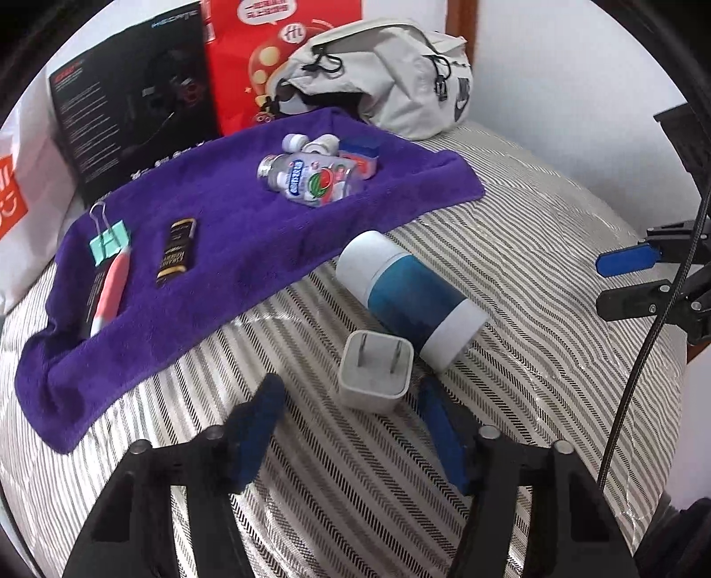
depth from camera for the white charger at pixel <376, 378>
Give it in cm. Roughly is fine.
10 centimeters
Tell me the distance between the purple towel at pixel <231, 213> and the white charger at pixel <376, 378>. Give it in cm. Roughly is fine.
18 centimeters
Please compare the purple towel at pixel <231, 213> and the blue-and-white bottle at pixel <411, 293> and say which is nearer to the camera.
the blue-and-white bottle
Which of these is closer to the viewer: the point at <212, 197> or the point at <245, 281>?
the point at <245, 281>
